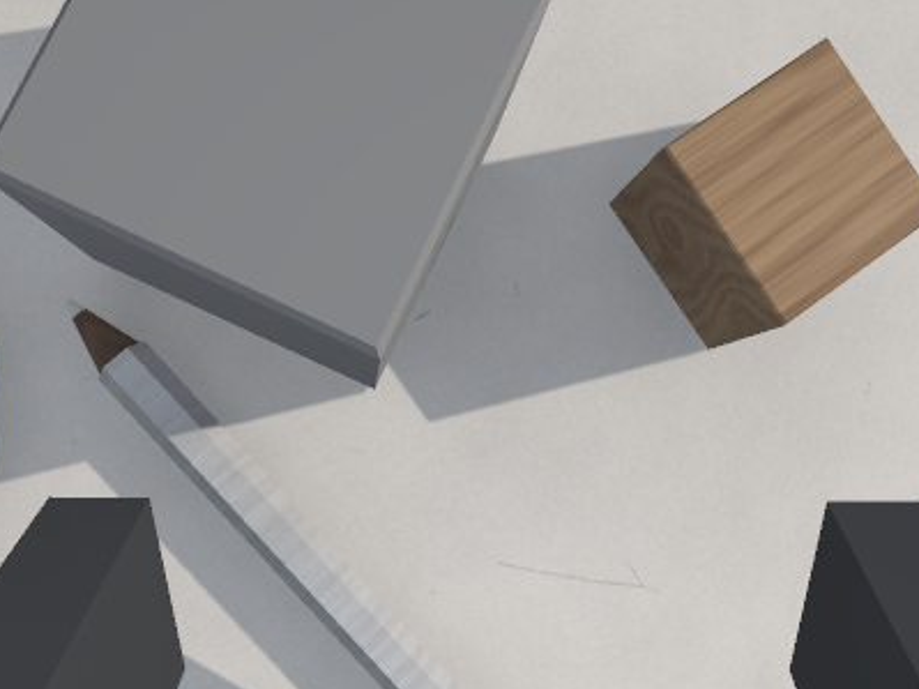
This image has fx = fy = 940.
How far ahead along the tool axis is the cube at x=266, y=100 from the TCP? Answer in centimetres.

2.0 centimetres

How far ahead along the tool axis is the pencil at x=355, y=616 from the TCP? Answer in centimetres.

2.0 centimetres

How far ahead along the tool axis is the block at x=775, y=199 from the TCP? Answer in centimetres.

3.9 centimetres

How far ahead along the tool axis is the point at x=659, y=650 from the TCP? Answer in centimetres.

2.7 centimetres

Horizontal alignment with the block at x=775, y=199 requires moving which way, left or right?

right

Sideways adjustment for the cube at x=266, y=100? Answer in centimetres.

2.3 centimetres left

